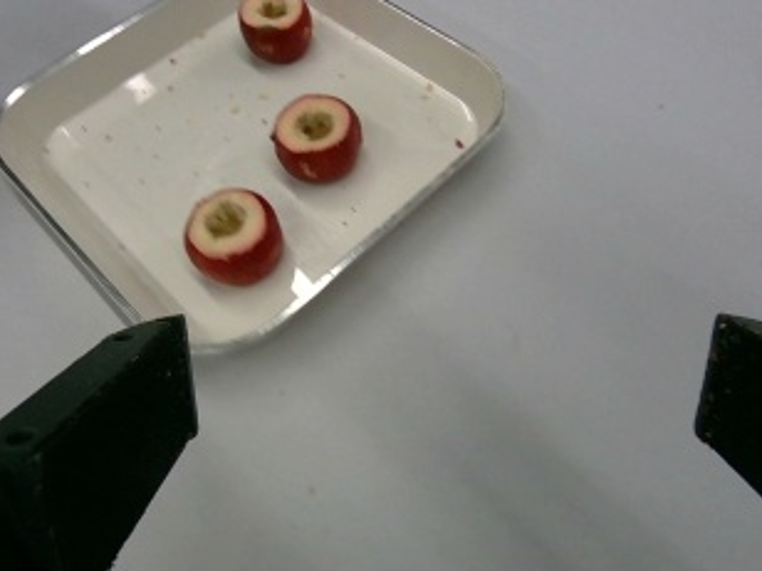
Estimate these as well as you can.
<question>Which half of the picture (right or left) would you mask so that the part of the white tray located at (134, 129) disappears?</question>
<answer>left</answer>
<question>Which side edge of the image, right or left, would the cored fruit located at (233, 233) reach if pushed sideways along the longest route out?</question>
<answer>right</answer>
